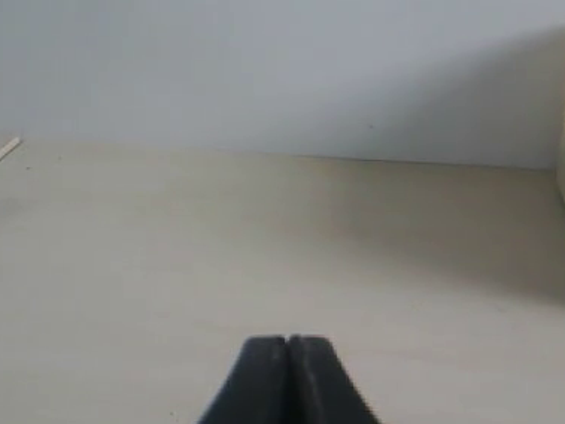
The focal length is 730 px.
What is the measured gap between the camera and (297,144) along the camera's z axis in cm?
69.4

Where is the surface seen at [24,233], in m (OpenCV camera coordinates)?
(-0.199, 0.017, 0.571)

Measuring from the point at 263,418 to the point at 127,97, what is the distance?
0.636 m

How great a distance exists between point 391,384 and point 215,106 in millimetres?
353

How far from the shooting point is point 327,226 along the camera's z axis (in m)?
0.580

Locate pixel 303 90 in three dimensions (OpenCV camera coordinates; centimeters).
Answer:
(1.9, -11.1, 66.6)

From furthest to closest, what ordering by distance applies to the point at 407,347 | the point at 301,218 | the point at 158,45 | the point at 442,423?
the point at 158,45 > the point at 301,218 > the point at 407,347 > the point at 442,423

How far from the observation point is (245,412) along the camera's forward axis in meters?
0.091

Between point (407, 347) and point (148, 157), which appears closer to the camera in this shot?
point (407, 347)

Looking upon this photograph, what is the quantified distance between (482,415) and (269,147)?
36.7 cm

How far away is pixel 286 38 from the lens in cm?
64.3

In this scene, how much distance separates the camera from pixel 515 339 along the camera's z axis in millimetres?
457

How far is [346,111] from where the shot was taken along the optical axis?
26.41 inches

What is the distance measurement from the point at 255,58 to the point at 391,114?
0.436 ft

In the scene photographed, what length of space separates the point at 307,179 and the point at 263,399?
0.564 m

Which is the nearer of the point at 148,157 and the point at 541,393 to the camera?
the point at 541,393

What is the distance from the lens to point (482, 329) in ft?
1.528

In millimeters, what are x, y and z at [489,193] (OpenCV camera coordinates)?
(178, -16, 631)

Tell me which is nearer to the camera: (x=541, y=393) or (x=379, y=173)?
(x=541, y=393)

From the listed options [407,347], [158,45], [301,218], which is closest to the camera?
[407,347]

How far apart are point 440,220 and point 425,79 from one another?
13.5cm

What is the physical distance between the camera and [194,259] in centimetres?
53.9

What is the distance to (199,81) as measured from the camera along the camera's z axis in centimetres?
67.5
